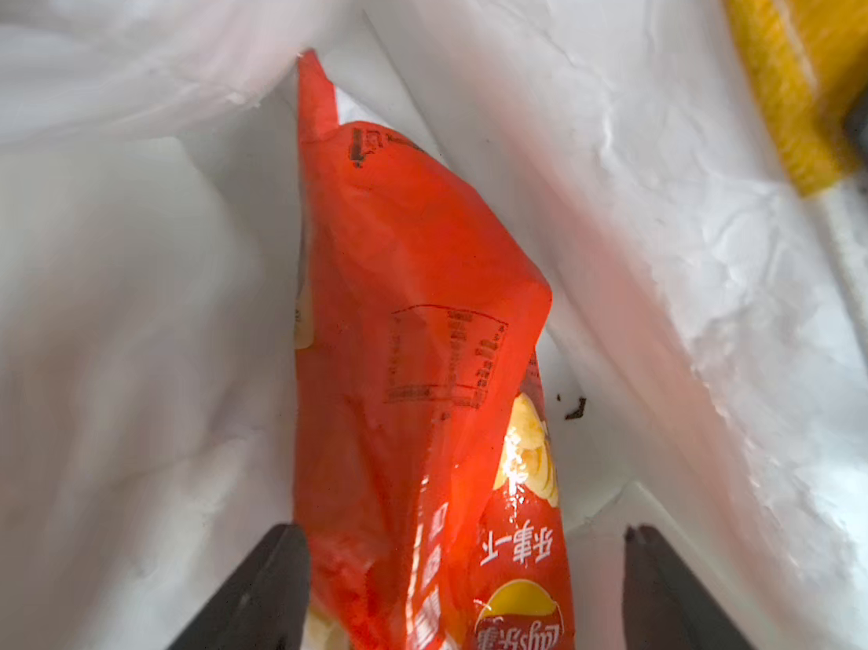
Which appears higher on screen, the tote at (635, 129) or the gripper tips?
the tote at (635, 129)

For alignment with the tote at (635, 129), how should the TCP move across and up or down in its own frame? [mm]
right by 32 / up by 65

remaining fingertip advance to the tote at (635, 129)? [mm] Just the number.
30

